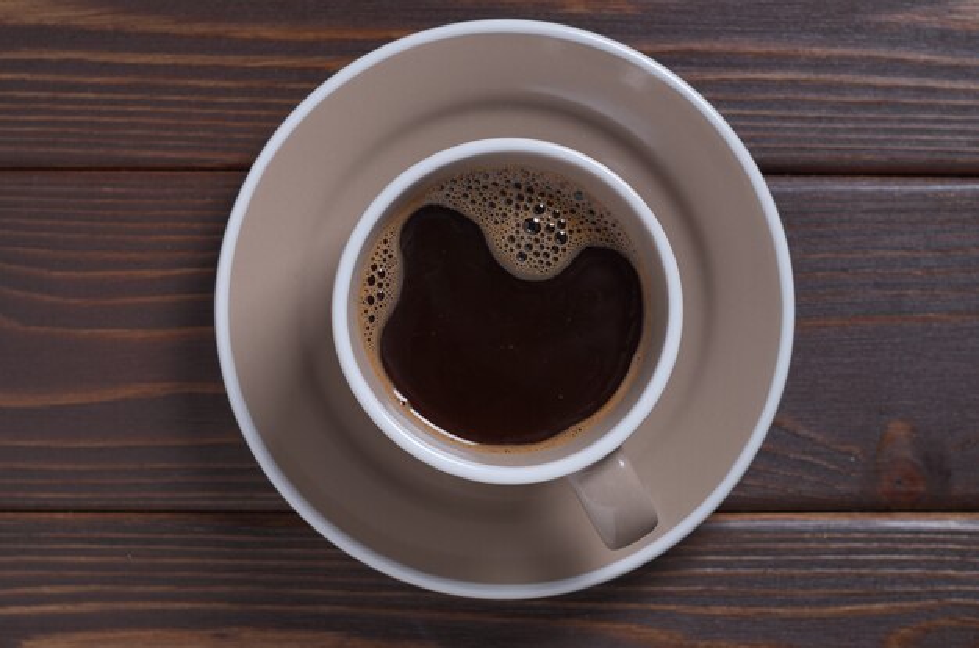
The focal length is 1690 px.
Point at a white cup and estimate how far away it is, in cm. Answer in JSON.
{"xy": [598, 439], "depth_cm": 39.8}
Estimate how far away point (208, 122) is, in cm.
45.0
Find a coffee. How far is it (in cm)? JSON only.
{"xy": [504, 309], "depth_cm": 42.5}
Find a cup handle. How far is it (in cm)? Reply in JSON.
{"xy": [615, 500], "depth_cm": 39.3}
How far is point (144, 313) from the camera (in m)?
0.451
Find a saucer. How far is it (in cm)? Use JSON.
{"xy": [437, 119], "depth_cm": 42.0}
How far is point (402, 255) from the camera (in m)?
0.421
